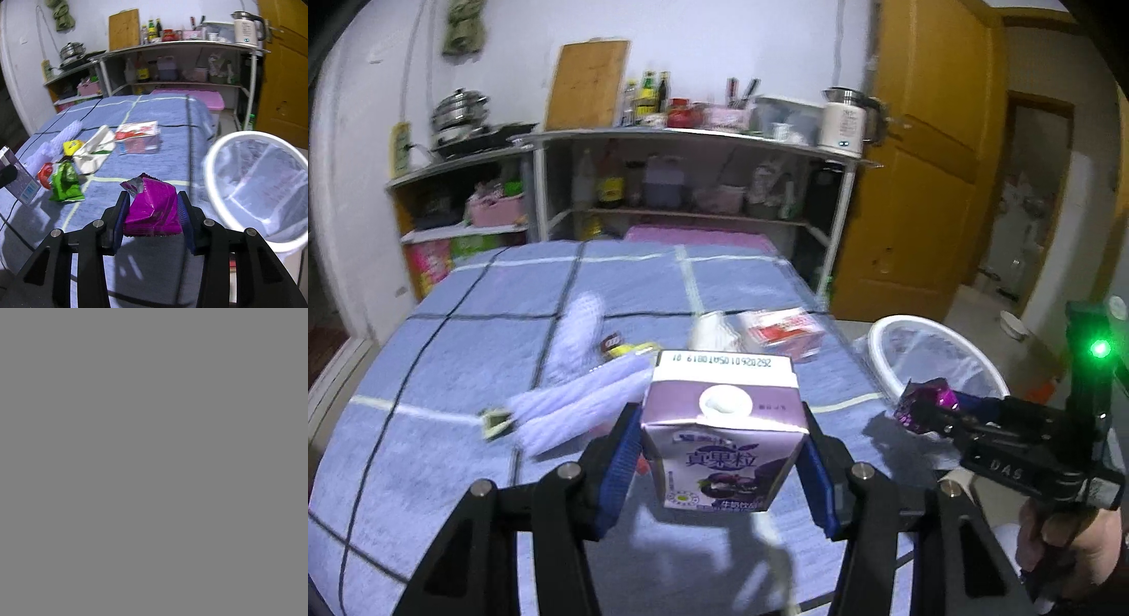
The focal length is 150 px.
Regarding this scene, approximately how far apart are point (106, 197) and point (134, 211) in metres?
0.11

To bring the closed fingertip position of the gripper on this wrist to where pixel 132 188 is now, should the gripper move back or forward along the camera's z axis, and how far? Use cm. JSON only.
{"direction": "back", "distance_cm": 1.8}

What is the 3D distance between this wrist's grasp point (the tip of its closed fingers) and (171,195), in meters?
0.03

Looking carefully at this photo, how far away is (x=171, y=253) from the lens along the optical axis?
4.91 inches

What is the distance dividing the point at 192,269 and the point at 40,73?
1671mm

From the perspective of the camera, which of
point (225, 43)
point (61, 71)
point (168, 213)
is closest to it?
point (168, 213)

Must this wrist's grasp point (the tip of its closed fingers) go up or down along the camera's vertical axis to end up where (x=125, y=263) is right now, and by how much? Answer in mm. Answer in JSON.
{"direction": "down", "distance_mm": 74}

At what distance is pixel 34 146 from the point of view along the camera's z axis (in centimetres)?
35.3

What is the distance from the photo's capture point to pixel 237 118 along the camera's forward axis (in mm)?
1140

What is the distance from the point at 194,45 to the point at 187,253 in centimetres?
97.5

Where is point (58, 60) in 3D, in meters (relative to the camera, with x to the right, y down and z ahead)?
(-1.024, -1.032, 1.082)

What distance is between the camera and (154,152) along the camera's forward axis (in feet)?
0.81

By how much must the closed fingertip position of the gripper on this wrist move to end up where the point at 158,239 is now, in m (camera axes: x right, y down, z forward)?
(0.006, 0.051, 0.010)

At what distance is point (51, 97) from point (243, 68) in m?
1.78

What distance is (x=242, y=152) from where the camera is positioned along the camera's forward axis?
276 mm

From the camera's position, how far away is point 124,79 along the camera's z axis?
3.880 feet

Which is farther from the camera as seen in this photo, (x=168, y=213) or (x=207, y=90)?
(x=207, y=90)

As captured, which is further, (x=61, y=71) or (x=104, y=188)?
(x=61, y=71)

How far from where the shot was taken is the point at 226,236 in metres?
0.06

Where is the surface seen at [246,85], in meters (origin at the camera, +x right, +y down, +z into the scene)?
(0.702, -0.523, 0.850)

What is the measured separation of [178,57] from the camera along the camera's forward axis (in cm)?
104.8

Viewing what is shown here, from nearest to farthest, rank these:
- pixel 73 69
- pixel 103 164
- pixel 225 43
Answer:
pixel 103 164 < pixel 225 43 < pixel 73 69

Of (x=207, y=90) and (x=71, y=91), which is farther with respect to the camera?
(x=71, y=91)

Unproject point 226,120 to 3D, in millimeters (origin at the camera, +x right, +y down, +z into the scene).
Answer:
(689, -322, 1247)

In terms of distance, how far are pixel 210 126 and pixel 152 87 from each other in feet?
3.02

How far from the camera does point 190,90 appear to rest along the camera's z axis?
1060 mm

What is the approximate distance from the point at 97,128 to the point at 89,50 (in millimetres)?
1455
